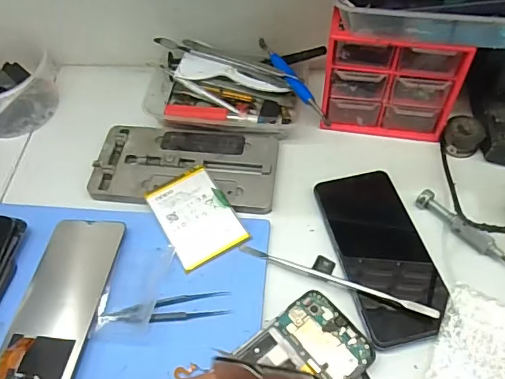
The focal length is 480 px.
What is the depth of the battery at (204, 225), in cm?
43.5
